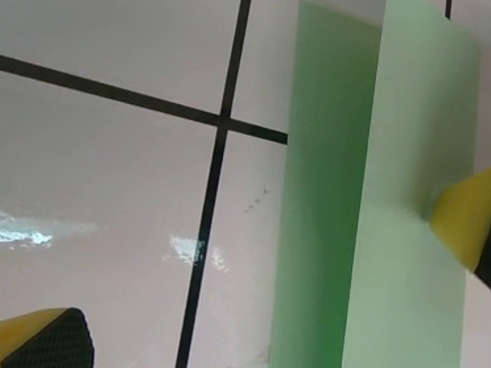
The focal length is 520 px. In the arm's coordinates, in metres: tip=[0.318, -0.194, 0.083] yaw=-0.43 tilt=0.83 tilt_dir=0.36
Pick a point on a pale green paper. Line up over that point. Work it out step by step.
Pale green paper: at (367, 325)
Where the gripper would land: (157, 278)
Gap right in the image: about 0.082 m
Gap up in the image: about -0.025 m
Image right, in the arm's axes = (cos(yaw), sin(yaw)) = (cos(-0.43), sin(-0.43)) = (0.909, -0.417)
Image up, in the arm's axes = (-sin(yaw), cos(yaw)) = (0.417, 0.909)
Move = gap right * image right + gap up * image up = 0.082 * (0.909, -0.417) + (-0.025) * (0.417, 0.909) = (0.064, -0.057) m
New position = tip + move = (0.318, -0.194) + (0.064, -0.057) = (0.382, -0.251) m
Length of the move = sqrt(0.064^2 + (-0.057)^2) = 0.086 m
Lined up to begin with (within 0.02 m)? 0.086 >= 0.02, so no
